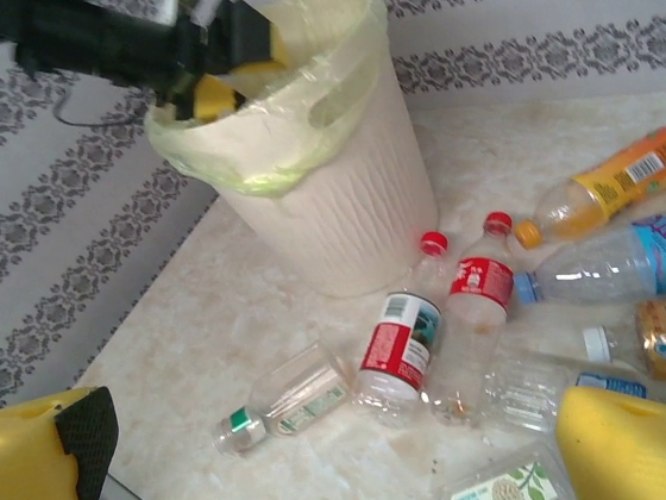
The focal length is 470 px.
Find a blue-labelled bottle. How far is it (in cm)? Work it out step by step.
Location: (659, 255)
Opposite edges: (610, 229), (627, 300)
Apparent span = √((627 - 610)² + (300 - 229)²) = 73 px
Real span ≈ 6.7 cm
Distance = focal length · real span / apparent span = 470 · 6.7 / 73 = 43.1 cm
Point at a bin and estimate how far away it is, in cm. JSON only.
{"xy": [315, 162], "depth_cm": 43.0}
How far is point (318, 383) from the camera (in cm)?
48.0
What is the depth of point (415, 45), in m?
0.728
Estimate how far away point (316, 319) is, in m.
0.606
